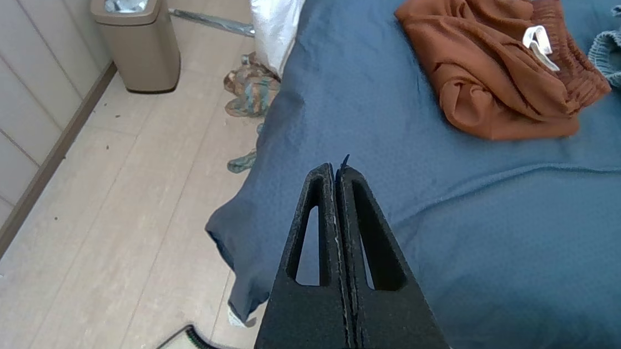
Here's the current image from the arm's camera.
**Question:** Depth ordering question: the spot at pixel column 103, row 329 in front of the spot at pixel column 219, row 90 relative to the camera? Reply YES or NO.
**Answer:** YES

**Question:** What depth does the camera see the spot at pixel column 188, row 49 at? Give it in cm. Roughly is fine.
**Answer:** 119 centimetres

**Question:** I need to know which of the spot at pixel column 6, row 64 and the spot at pixel column 324, row 15 is farther from the camera.
**Answer:** the spot at pixel column 6, row 64

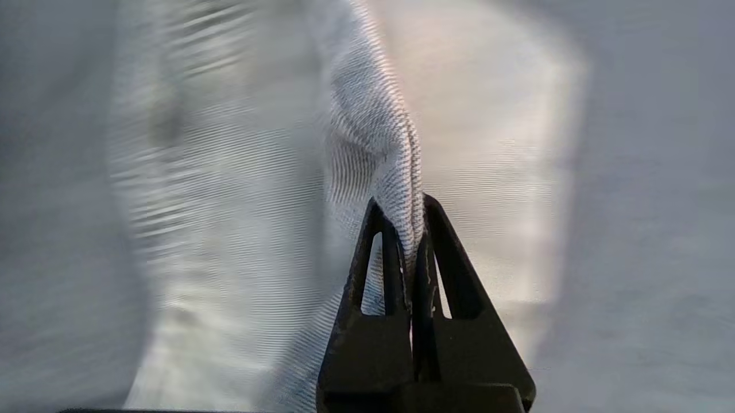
**Question:** Depth ordering question: the spot at pixel column 100, row 78 in front of the spot at pixel column 614, row 217 relative to the camera? Reply YES or NO.
**Answer:** YES

**Question:** What depth does the camera see the spot at pixel column 83, row 177 at? Give it in cm. Roughly is fine.
**Answer:** 20 centimetres

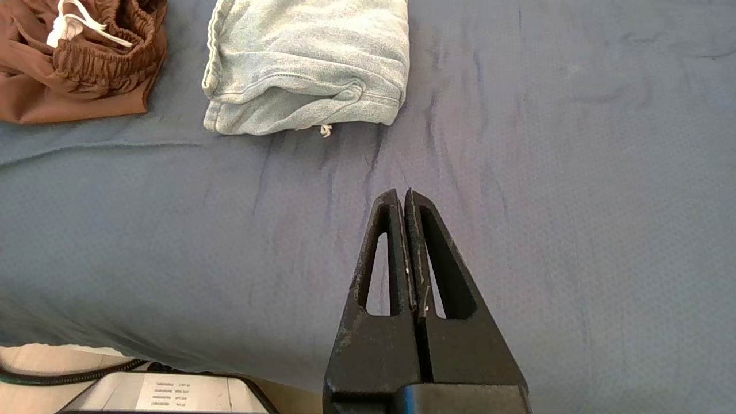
**Question:** Depth ordering question: the spot at pixel column 517, row 23 in front of the spot at pixel column 141, row 317 relative to the camera? Reply YES or NO.
**Answer:** NO

**Question:** What depth does the camera see the spot at pixel column 180, row 194 at? Give it in cm. Roughly is fine.
**Answer:** 43 centimetres

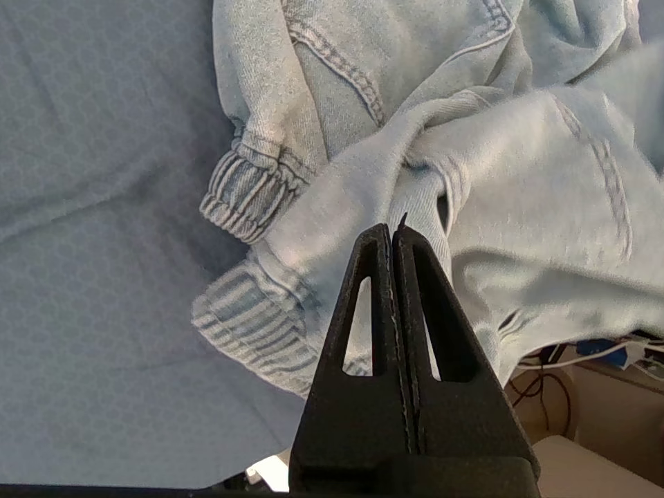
**Question:** Depth ordering question: the spot at pixel column 184, row 472 in front of the spot at pixel column 21, row 32 relative to the camera? Reply YES or NO.
**Answer:** NO

**Question:** What depth does the camera see the spot at pixel column 88, row 51 at? Give it in cm. Roughly is fine.
**Answer:** 21 centimetres

